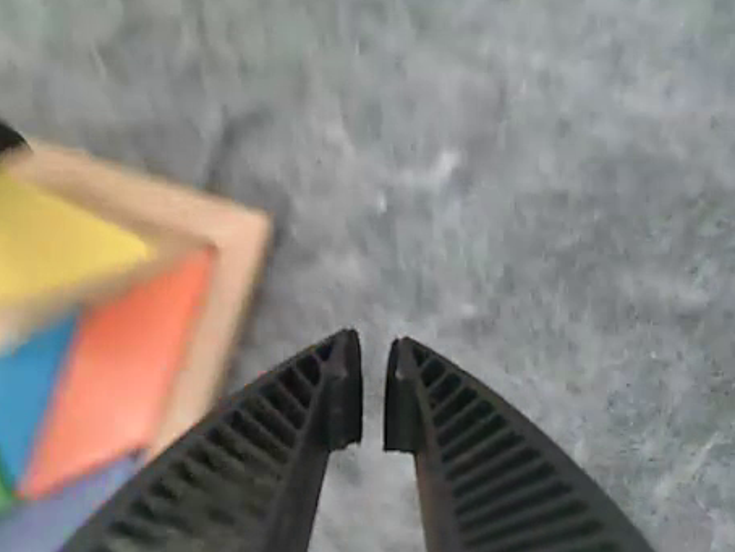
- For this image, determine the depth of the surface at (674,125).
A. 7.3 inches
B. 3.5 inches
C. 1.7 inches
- A
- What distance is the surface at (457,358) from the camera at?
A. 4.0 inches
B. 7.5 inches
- B
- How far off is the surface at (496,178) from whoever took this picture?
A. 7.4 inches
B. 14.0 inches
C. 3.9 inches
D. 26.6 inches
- A
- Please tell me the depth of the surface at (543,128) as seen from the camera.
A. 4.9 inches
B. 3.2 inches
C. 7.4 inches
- C
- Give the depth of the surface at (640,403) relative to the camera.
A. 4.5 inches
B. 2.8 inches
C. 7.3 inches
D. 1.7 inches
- C
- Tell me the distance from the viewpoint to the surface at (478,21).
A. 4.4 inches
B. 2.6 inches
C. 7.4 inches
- C
